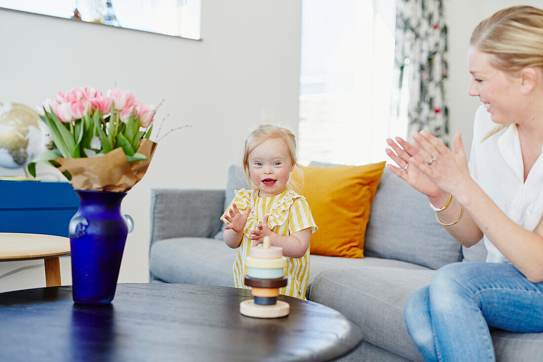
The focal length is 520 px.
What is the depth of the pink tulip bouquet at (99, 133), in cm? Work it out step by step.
Edges: (27, 165), (149, 165)
True span ≈ 22.9 cm
Apparent span = 149 - 27 = 122 px
Distance = focal length * true span / apparent span = 520 * 22.9 / 122 = 97.6 cm
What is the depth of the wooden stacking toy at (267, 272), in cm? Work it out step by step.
Edges: (266, 236), (265, 318)
True span ≈ 15.2 cm
Apparent span = sqrt((266 - 265)^2 + (318 - 236)^2) = 82 px
Distance = focal length * true span / apparent span = 520 * 15.2 / 82 = 96.4 cm
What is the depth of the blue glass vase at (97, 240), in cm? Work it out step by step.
Edges: (100, 190), (100, 304)
True span ≈ 22.4 cm
Apparent span = 304 - 190 = 114 px
Distance = focal length * true span / apparent span = 520 * 22.4 / 114 = 102.2 cm
